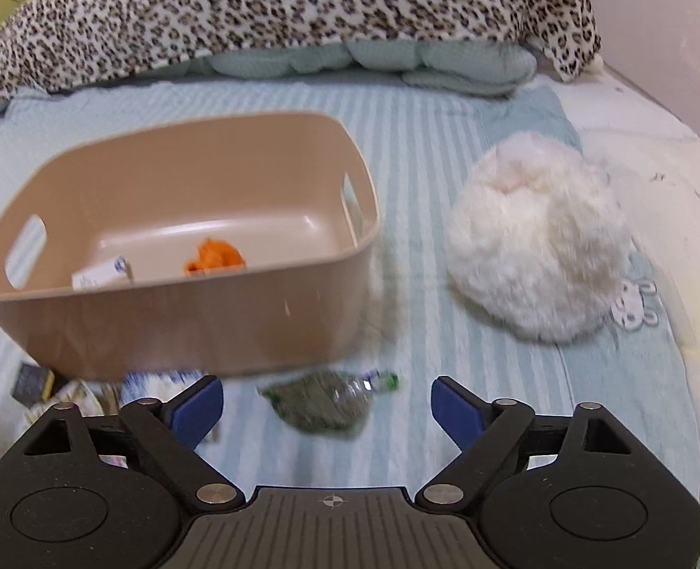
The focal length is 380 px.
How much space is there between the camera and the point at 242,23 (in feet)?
1.920

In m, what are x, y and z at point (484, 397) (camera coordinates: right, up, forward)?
(0.101, -0.084, 0.269)

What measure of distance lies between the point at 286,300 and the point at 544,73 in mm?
786

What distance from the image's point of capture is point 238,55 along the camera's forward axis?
2.119 feet

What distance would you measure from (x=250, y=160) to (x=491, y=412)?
0.319 metres

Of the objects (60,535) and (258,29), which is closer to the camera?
(60,535)

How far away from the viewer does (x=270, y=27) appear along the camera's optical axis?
59.1 cm

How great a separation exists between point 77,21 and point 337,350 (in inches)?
36.24

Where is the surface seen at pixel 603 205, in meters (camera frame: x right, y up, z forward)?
(0.179, 0.056, 0.224)

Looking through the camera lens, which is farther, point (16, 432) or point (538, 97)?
point (538, 97)

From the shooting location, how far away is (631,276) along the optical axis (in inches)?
13.45

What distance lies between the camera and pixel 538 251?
272 mm

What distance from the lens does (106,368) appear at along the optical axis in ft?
0.767

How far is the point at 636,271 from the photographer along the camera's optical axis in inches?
13.61

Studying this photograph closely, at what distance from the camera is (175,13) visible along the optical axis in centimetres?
56.0

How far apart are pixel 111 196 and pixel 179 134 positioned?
101mm

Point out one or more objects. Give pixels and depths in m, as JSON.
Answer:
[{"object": "beige plastic bin", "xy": [180, 323], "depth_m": 0.205}, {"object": "dark card pack", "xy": [31, 381], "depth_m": 0.212}, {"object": "leopard-print blanket", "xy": [273, 4], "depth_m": 0.556}, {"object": "small white box", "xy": [101, 274], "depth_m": 0.310}, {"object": "green bag", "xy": [330, 401], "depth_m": 0.238}, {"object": "fluffy white cushion", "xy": [541, 236], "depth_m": 0.275}]
